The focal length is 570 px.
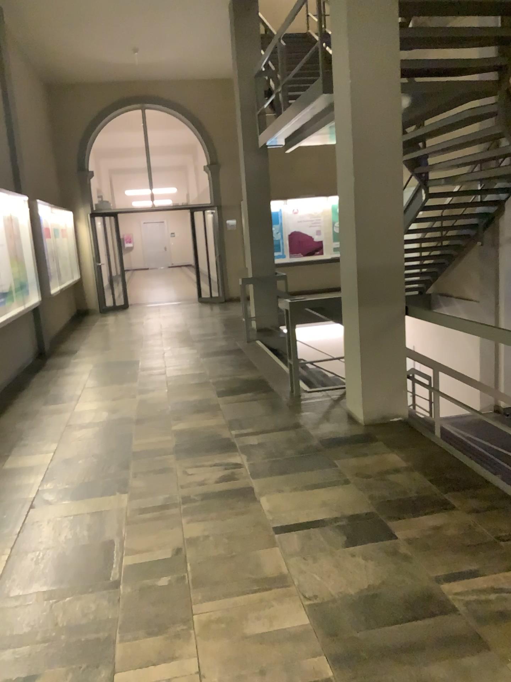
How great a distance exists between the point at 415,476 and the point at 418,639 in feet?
4.58

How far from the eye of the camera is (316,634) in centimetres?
216

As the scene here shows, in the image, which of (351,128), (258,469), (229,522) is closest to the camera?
(229,522)

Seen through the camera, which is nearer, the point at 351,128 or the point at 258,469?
the point at 258,469

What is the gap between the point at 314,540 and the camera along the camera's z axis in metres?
2.80

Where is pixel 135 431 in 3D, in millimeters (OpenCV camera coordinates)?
(-940, 777, 4539)

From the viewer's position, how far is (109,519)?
315cm

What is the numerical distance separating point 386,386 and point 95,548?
8.01 feet

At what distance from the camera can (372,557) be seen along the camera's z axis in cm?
263

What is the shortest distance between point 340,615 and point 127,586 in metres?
0.94

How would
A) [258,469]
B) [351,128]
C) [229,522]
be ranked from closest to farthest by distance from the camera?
[229,522], [258,469], [351,128]

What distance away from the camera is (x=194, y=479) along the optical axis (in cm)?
359

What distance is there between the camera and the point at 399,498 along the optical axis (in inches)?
125

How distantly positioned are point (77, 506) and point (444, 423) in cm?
241

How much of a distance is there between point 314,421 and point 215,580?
6.76 ft

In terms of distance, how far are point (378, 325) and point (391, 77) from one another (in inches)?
69.0

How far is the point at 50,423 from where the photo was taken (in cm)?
490

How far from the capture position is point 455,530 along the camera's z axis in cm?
281

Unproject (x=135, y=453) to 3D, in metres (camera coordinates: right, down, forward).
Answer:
(-0.85, 0.85, 4.10)

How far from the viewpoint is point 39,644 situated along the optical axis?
222 cm

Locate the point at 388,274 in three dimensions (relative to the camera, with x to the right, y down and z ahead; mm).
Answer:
(987, -434, 4211)
